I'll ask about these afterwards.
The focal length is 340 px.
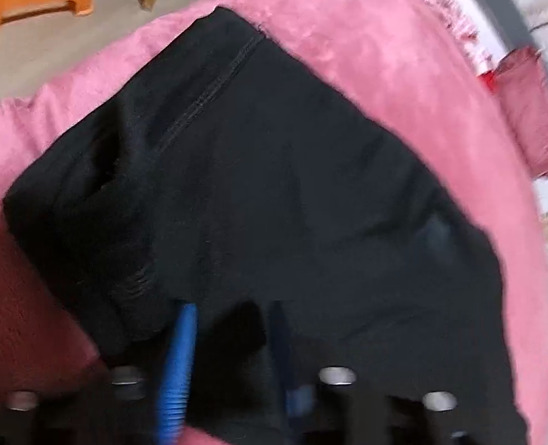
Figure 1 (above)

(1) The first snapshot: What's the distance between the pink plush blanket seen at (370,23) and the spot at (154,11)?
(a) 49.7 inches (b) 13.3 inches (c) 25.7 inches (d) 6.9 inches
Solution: c
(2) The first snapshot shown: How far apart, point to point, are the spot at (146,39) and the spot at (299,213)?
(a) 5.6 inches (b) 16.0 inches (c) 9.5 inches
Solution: a
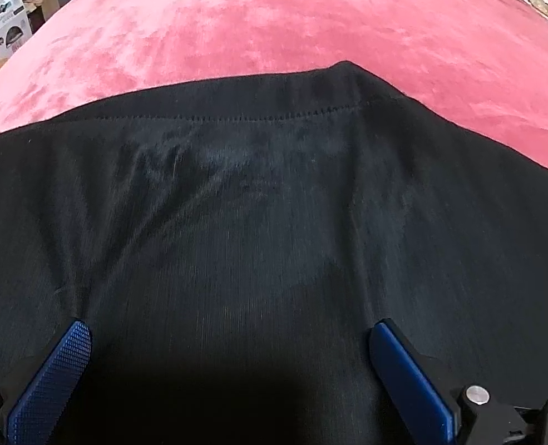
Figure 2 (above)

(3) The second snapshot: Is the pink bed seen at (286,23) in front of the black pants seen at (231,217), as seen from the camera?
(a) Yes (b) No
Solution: b
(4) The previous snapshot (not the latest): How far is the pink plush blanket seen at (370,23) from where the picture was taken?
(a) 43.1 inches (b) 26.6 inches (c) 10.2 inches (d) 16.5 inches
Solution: d
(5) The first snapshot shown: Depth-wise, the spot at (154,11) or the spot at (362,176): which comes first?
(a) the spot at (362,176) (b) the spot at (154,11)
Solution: a
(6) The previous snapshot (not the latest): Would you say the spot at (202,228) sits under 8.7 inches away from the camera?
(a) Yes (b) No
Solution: a
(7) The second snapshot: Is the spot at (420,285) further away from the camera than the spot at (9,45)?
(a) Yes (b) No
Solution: b
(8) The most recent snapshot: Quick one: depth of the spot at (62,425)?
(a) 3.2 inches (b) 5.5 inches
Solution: a
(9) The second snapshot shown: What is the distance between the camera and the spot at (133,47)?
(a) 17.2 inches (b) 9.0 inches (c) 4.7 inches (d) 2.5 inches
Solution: b
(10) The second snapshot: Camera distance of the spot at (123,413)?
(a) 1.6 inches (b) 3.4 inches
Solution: b
